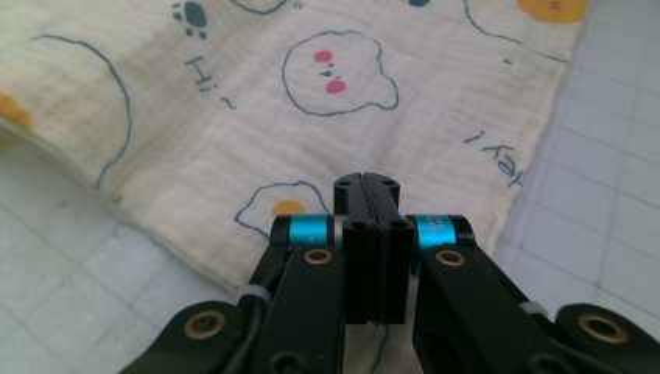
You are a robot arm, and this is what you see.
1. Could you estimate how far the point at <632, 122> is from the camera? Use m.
0.138m.
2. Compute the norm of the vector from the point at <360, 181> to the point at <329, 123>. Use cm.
4.8cm.
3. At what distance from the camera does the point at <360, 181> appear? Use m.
0.098m.
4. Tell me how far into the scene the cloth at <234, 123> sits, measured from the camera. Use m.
0.138m.
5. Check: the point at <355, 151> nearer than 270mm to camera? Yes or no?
Yes.
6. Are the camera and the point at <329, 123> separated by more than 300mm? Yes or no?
No.
